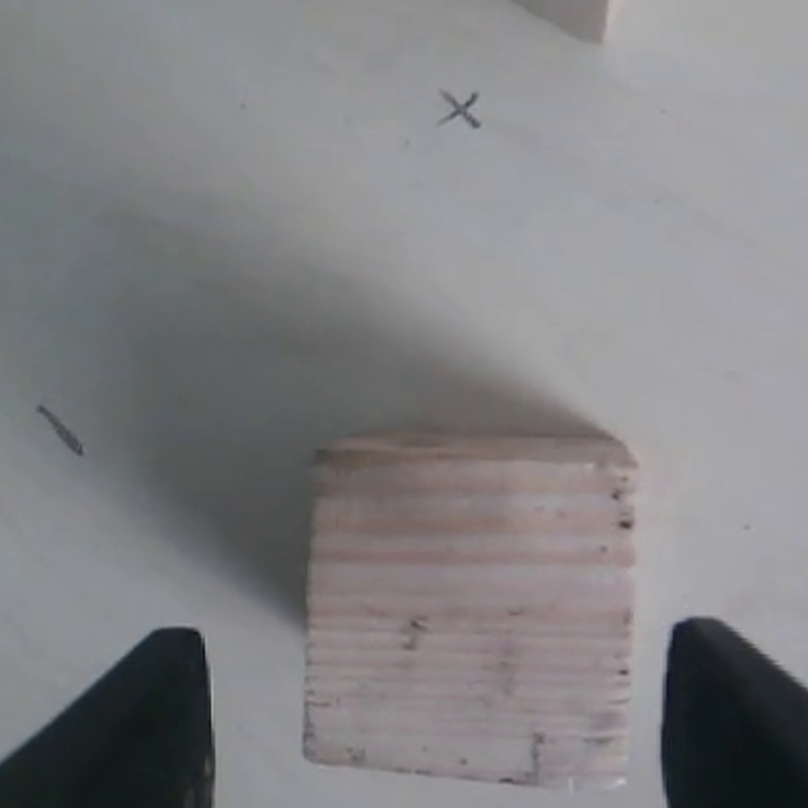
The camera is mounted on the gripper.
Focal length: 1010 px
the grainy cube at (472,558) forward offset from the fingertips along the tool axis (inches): 1.4
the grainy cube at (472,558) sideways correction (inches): right by 0.2
